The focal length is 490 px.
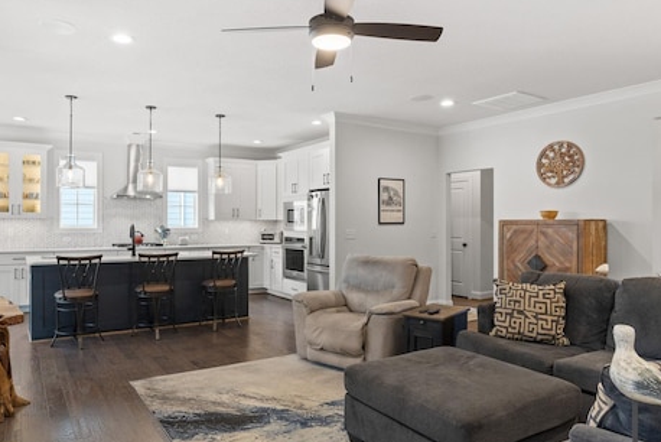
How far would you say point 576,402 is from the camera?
2.60 meters

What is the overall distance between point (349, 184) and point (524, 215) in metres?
2.30

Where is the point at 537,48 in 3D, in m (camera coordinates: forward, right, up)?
(4.12, 1.68, 1.40)

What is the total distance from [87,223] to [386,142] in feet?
16.2

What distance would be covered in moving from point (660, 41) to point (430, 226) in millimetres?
3967

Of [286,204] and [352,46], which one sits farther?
[286,204]

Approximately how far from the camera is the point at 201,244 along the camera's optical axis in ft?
28.6

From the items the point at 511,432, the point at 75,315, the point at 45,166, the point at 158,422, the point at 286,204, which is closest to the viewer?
the point at 511,432

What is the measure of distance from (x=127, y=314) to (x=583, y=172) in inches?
222

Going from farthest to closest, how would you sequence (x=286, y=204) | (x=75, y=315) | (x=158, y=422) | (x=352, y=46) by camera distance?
(x=286, y=204), (x=75, y=315), (x=352, y=46), (x=158, y=422)

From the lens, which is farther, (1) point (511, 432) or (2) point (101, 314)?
(2) point (101, 314)

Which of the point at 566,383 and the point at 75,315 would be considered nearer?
the point at 566,383

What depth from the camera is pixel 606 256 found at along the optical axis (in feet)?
18.6

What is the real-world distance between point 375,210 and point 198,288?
2657 millimetres

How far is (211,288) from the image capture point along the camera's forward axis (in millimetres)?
5890

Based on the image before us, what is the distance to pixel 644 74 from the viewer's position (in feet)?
16.2

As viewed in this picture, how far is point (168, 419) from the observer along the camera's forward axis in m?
3.20

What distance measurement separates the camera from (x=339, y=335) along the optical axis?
423 centimetres

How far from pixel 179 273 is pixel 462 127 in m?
4.48

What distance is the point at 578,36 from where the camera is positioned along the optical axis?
3.88 meters

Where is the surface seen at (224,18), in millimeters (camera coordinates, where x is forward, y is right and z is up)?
(3353, -738, 1399)

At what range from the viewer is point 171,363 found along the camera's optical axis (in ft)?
14.7

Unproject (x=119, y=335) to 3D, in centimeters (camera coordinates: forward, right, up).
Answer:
(549, -246, -133)
